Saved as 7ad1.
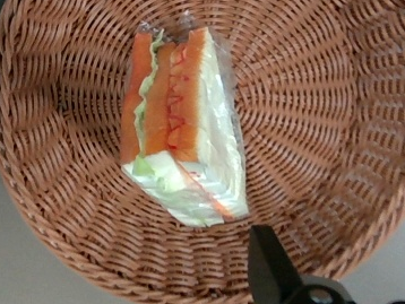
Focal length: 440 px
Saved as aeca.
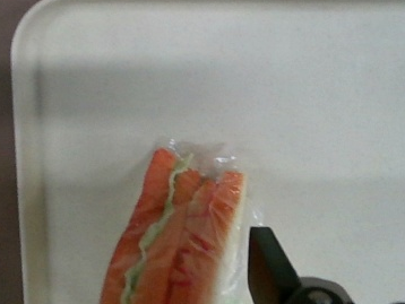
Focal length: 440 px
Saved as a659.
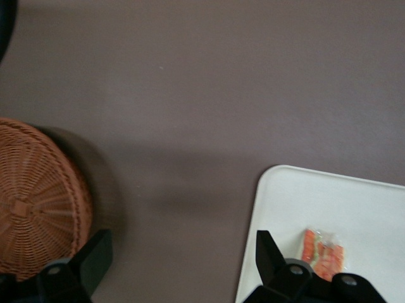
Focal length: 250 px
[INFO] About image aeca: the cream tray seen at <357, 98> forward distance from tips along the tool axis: 3 inches
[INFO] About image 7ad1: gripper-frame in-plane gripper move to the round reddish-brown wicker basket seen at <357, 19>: 6 inches right; 3 inches up
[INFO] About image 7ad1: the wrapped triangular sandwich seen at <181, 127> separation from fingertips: 3 inches
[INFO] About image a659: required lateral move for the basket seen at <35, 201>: left
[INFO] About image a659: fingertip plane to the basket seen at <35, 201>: 9 inches
